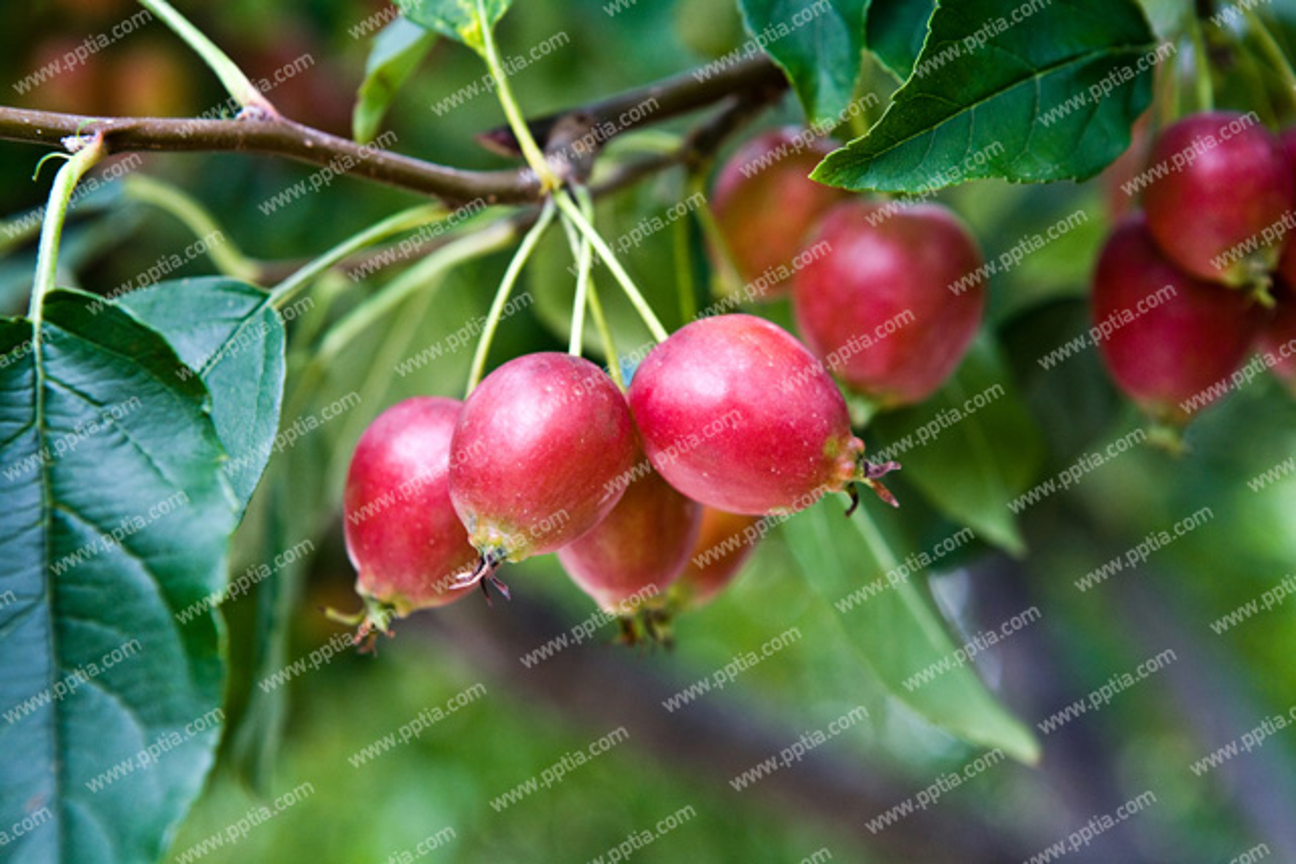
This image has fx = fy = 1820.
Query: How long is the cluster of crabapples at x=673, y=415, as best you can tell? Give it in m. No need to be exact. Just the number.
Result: 0.09
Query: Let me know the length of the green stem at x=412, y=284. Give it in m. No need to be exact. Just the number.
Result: 0.04
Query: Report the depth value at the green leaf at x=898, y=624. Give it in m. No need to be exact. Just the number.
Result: 0.29
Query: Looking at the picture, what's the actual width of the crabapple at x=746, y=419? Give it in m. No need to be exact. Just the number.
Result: 0.02
